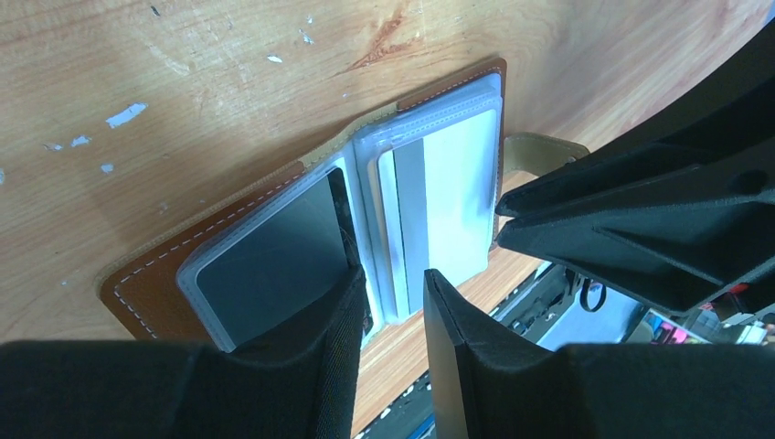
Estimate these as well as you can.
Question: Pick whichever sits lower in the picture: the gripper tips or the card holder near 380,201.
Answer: The gripper tips.

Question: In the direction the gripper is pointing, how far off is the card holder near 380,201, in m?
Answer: 0.013 metres.

